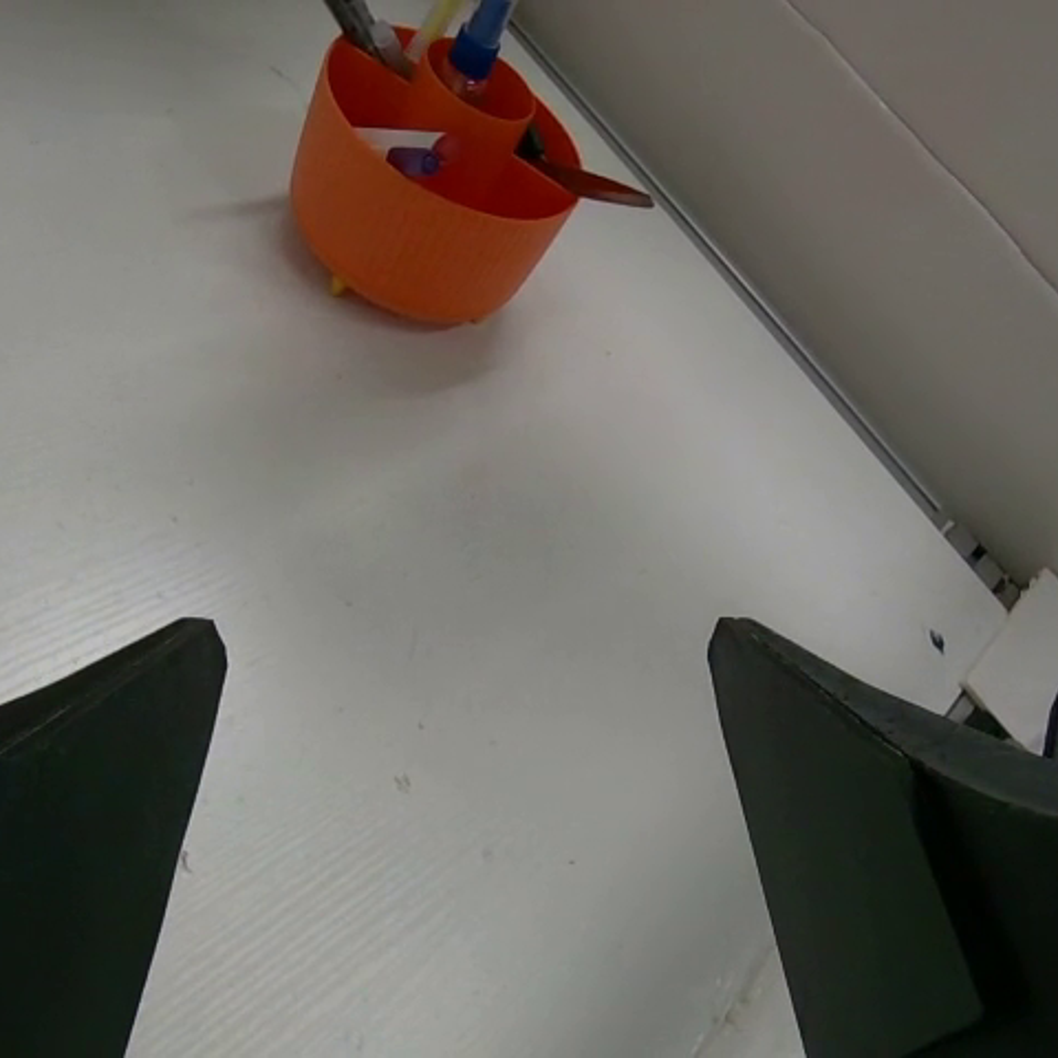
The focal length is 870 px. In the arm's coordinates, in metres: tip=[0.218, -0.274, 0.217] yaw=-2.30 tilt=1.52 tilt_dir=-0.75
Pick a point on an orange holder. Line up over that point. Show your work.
Orange holder: pixel (439, 247)
Where the gripper would land: (231, 900)
Error right in the image ≈ 0.036 m
Error up in the image ≈ 0.295 m
Image right, in the arm's axes = (cos(yaw), sin(yaw)) = (cos(-2.30), sin(-2.30)) = (-0.666, -0.746)
Image up, in the arm's axes = (-sin(yaw), cos(yaw)) = (0.746, -0.666)
Move = error right · image right + error up · image up = 0.036 · (-0.666, -0.746) + 0.295 · (0.746, -0.666) = (0.196, -0.223) m
New position = tip + move = (0.218, -0.274) + (0.196, -0.223) = (0.414, -0.497) m
Length of the move = √(0.196² + (-0.223)²) = 0.297 m
Lined up to begin with (within 0.02 m)? 0.297 ≥ 0.02, so no
